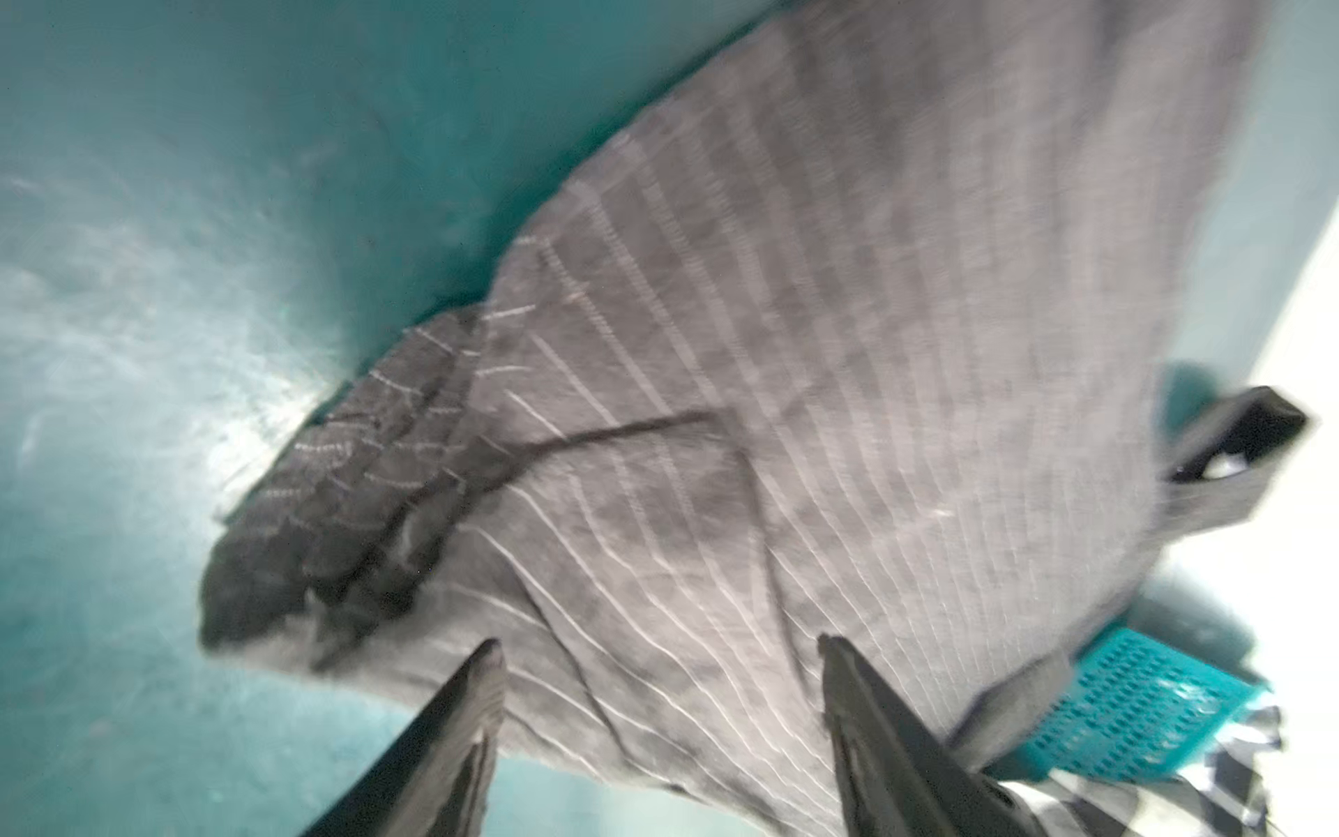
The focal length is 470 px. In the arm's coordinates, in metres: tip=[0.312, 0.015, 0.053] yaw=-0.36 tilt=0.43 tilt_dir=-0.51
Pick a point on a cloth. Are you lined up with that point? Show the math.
Cloth: pixel (783, 411)
Spot straight below the gripper: (596, 535)
Offset right in the picture: about 0.060 m
Offset up in the picture: about 0.020 m
Picture right, in the arm's axes = (cos(yaw), sin(yaw)) = (cos(-0.36), sin(-0.36)) = (0.936, -0.352)
Picture up, in the arm's axes = (-sin(yaw), cos(yaw)) = (0.352, 0.936)
Move = offset right * picture right + offset up * picture up = 0.060 * (0.936, -0.352) + 0.020 * (0.352, 0.936) = (0.063, -0.002) m
Target = tip + move = (0.312, 0.015) + (0.063, -0.002) = (0.375, 0.013) m
Distance to move = sqrt(0.063^2 + (-0.002)^2) = 0.063 m
Lined up (within 0.02 m)? 0.063 >= 0.02, so no
